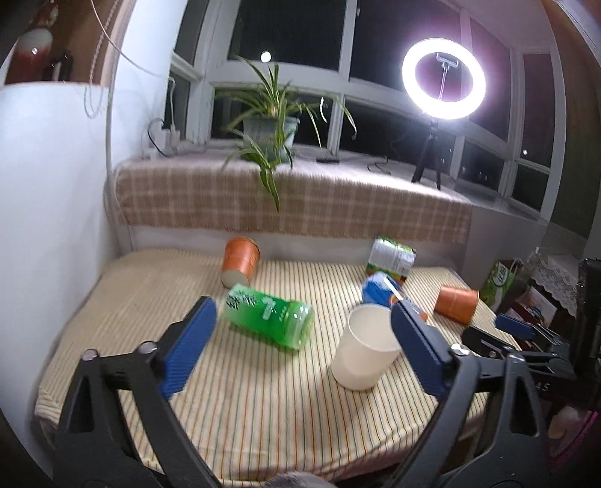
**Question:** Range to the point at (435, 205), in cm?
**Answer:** approximately 49.6 cm

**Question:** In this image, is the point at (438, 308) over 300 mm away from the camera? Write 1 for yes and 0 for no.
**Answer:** 1

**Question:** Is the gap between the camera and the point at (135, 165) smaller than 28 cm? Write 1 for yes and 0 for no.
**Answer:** 0

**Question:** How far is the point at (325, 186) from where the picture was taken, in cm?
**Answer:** approximately 44.3 cm

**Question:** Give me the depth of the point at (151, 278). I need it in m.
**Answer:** approximately 0.403 m

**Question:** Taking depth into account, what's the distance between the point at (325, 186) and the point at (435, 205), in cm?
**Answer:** approximately 28.7 cm

